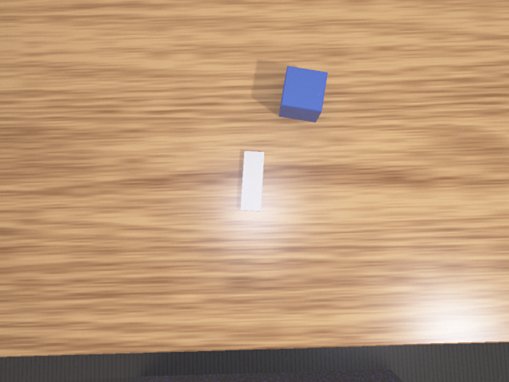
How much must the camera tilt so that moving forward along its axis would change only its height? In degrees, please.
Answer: 5°.
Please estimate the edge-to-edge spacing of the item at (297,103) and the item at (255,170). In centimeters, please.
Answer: 5.1 centimetres.
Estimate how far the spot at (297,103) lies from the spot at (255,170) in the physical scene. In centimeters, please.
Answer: 9.6 centimetres.
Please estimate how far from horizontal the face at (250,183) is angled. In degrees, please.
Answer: 0°.
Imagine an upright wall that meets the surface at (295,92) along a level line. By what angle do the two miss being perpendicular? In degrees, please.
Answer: 0°.
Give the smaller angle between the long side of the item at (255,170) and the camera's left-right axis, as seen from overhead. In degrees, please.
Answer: 86°.
